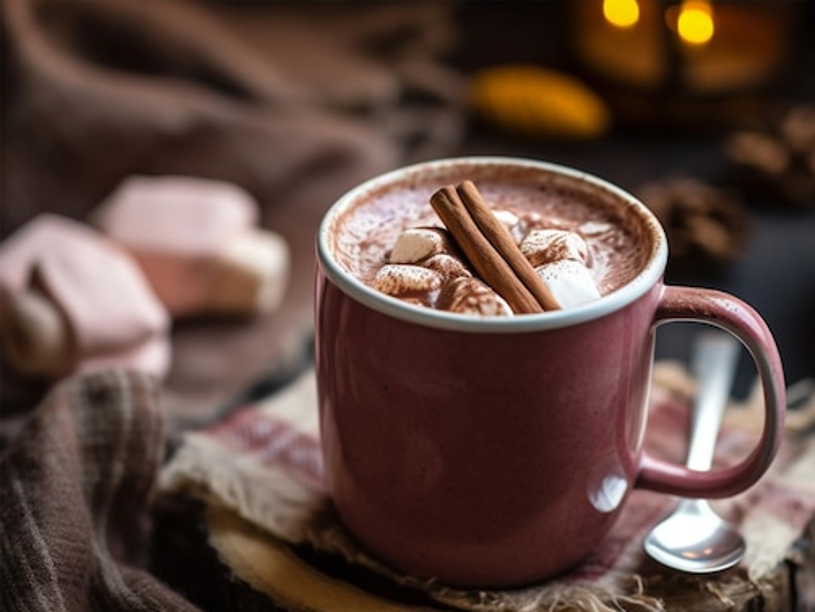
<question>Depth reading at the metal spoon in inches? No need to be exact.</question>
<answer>20 in</answer>
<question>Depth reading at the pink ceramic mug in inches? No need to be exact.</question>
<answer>17 in</answer>
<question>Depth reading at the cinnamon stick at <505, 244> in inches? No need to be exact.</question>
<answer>18 in</answer>
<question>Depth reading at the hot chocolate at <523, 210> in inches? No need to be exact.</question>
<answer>19 in</answer>
